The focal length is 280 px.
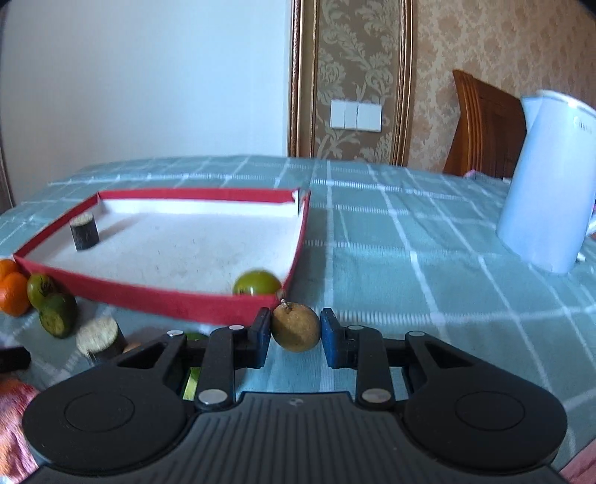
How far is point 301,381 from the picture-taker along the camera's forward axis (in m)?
0.15

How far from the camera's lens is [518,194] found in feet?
0.92

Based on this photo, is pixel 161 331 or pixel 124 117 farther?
pixel 124 117

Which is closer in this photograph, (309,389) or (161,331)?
(309,389)

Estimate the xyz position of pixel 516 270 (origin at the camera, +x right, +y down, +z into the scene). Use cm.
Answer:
(26.5, 2.7, 25.6)

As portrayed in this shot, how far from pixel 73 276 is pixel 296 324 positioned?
0.652ft

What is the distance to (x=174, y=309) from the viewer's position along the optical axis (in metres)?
0.18

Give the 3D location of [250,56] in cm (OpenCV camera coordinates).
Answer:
(-14.3, -60.6, 72.0)

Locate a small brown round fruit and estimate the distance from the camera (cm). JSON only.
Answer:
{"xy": [295, 332], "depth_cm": 12.9}

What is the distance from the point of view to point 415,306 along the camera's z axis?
0.696 feet

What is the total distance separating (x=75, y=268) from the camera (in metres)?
0.23

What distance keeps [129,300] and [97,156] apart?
91.1 cm

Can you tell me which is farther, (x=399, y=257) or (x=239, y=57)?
(x=239, y=57)

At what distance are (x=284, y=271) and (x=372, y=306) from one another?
8.2 cm

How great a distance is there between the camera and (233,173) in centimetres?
50.7

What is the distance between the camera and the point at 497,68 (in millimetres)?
784

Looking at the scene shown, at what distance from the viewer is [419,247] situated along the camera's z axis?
29.4 cm

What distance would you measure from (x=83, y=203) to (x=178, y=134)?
593 millimetres
